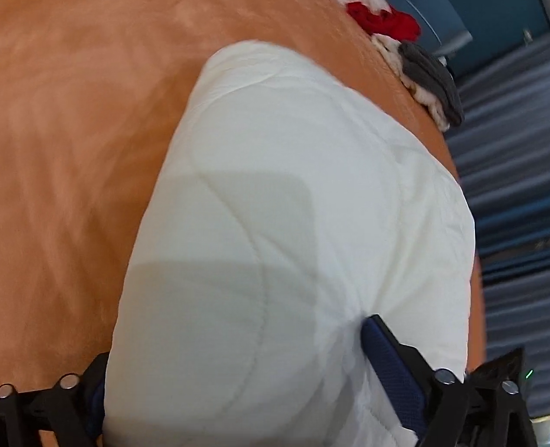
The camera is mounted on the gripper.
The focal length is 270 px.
The distance from the camera to the point at <159, 276> is 7.9cm.
The distance from the camera to the point at <246, 244> is 9.2cm.
The distance from the camera to the point at <138, 293> is 7.7cm.
The distance from the camera to the point at <50, 94> is 10.6cm.
